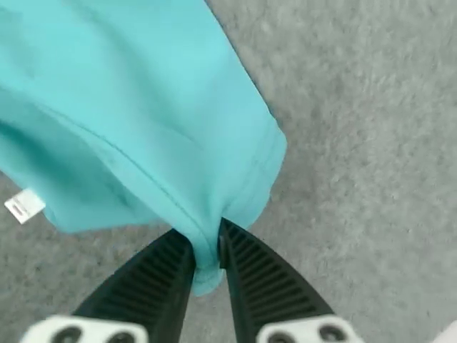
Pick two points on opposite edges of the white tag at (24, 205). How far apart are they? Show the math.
Physical span ≈ 1.6 cm
Edge pixels: (16, 194), (33, 216)
Span in the image = sqrt((33 - 16)^2 + (216 - 194)^2) = 28 px
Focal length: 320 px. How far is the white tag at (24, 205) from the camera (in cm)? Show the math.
Depth = focal length * physical span / span in the image = 320 * 1.6 / 28 = 18.3 cm
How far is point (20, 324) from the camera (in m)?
0.214
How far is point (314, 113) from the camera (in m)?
0.253
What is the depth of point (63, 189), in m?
0.183
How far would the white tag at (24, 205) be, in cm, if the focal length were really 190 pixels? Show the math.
Depth = focal length * physical span / span in the image = 190 * 1.6 / 28 = 10.9 cm
